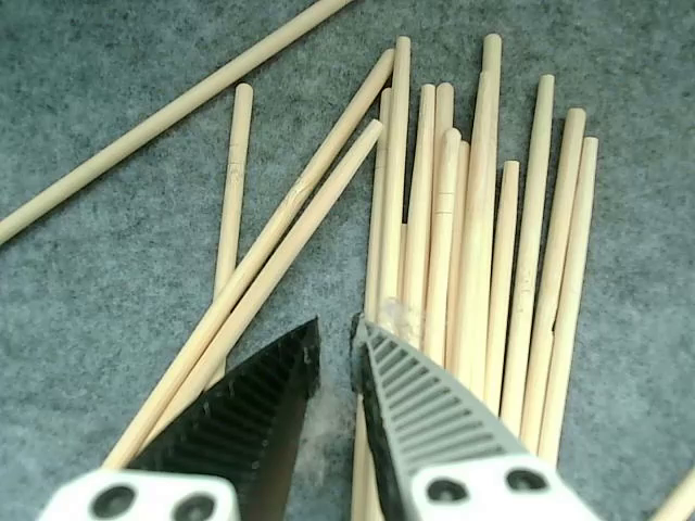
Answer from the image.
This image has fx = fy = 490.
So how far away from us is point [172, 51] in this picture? 149mm
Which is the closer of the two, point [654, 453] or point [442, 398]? point [442, 398]
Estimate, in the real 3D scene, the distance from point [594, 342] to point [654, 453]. 36mm
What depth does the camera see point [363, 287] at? 144mm
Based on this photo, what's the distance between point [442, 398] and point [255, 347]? 63mm
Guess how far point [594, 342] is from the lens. 144mm
